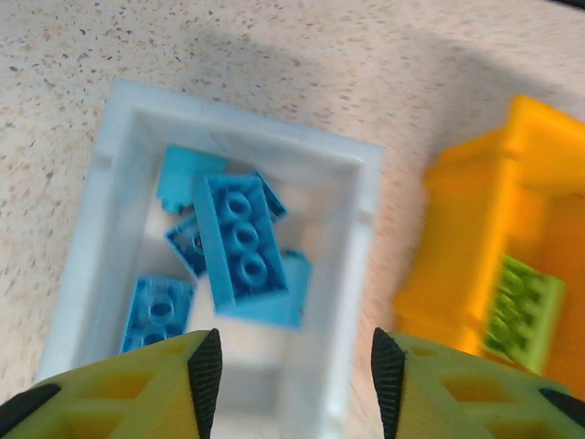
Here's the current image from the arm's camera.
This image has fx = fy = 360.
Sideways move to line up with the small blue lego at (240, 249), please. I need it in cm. Probably 2.8 centimetres left.
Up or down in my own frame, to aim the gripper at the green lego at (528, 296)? The gripper should go down.
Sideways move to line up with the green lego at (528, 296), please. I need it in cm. Probably 15.4 centimetres right.
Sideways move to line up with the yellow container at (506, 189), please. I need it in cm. Probably 10.5 centimetres right.
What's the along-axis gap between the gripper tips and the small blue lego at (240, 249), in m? It's 0.078 metres.
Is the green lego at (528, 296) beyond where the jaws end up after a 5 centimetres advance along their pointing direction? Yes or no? Yes
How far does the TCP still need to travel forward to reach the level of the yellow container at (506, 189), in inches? Roughly 4.0 inches ahead of the tips.
